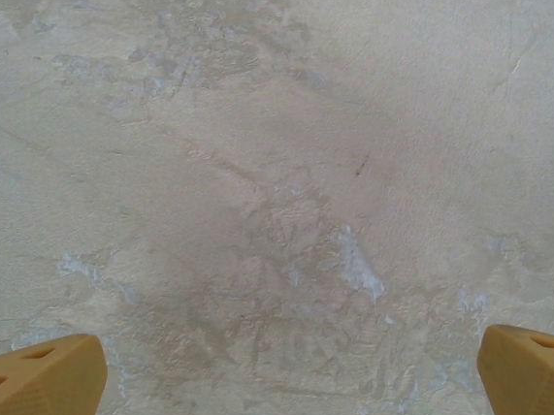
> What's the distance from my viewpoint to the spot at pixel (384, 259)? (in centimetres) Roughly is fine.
Estimated at 17 centimetres.
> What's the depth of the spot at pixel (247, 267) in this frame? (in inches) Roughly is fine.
7 inches.
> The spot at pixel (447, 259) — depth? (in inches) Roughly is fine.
7 inches or so.
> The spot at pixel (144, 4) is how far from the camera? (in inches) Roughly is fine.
Approximately 8 inches.
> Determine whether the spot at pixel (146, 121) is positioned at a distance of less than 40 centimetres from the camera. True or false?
True
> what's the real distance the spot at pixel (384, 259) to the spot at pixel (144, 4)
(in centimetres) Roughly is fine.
My estimate is 18 centimetres.
